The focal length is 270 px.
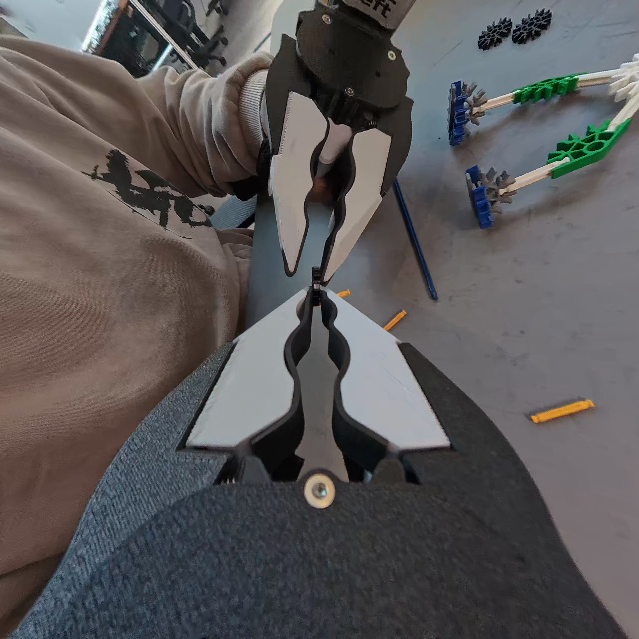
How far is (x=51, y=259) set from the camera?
0.224 meters

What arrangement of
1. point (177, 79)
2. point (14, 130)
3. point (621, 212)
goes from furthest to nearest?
point (177, 79) > point (14, 130) > point (621, 212)

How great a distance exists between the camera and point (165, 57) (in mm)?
2517

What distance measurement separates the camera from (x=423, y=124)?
234 millimetres

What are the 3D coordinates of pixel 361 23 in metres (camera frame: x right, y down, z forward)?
(0.026, -0.180, 0.163)

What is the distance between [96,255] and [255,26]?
368.1cm

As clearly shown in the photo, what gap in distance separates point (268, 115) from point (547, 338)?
195 millimetres

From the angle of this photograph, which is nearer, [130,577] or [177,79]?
[130,577]

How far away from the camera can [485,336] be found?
6.42 inches

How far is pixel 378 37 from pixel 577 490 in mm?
270

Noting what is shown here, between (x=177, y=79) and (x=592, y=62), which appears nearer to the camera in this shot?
(x=592, y=62)

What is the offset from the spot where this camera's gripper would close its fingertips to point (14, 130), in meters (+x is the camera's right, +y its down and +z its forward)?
(-0.279, -0.158, 0.092)

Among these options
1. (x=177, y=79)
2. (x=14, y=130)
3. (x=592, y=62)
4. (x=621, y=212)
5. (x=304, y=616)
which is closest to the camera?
(x=304, y=616)

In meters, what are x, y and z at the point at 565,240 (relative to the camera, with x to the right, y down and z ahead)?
(0.140, -0.045, 0.153)

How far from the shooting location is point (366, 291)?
0.223 metres

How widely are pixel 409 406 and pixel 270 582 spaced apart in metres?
0.049

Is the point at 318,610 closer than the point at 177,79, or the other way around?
the point at 318,610

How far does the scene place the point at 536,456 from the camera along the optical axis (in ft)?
0.443

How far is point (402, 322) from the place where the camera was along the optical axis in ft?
0.644

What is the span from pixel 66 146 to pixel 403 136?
32.4cm

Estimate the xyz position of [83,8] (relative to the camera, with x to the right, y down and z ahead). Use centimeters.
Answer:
(-181.2, -238.4, 205.7)

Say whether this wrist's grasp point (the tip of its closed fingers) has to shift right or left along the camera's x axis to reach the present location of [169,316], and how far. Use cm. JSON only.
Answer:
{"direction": "left", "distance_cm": 14.5}

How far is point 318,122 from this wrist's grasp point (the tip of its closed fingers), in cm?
10.0

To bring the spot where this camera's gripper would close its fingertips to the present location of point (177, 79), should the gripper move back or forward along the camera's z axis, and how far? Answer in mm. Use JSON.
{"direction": "forward", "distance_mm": 188}

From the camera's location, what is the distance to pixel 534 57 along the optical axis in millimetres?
192

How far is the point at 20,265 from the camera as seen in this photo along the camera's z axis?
211 mm

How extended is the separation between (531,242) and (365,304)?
0.112 m
